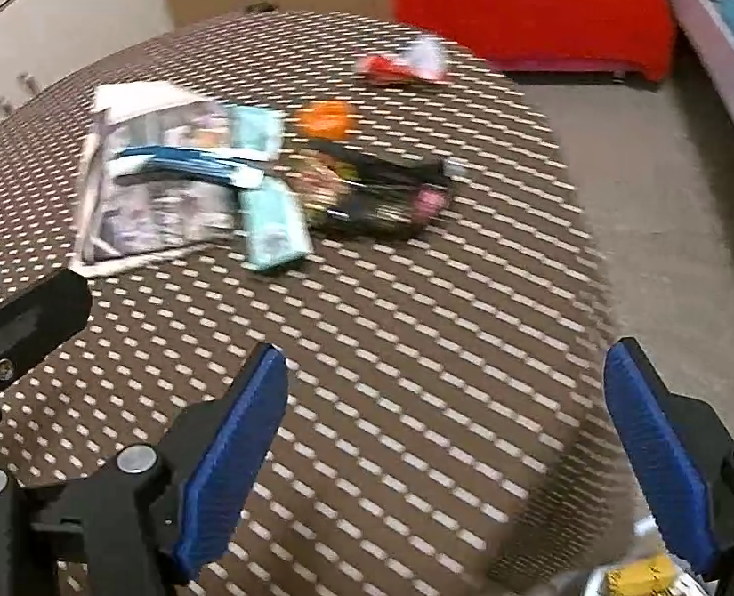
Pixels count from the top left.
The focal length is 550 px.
Depth to pixel (403,394), please. Measure in millimetres. Digits only.
Answer: 215
What's the straight distance from pixel (688,243) over to pixel (174,538), in millimetres? Digits only.
Answer: 1217
Pick the nearer of pixel (124,410) and pixel (68,18).
Answer: pixel (124,410)
Which one is more in the foreground, pixel (174,538) or pixel (688,243)?
Answer: pixel (174,538)
Given pixel (544,245) and pixel (5,76), return the one closer to the camera.
Answer: pixel (544,245)
Please compute the straight-line distance between pixel (124,410) and pixel (5,76). Measure in millimetres. Digits only.
Answer: 779
Could you work out the distance between pixel (403,394) and pixel (68,18), in millimetres? Digits only.
Answer: 975
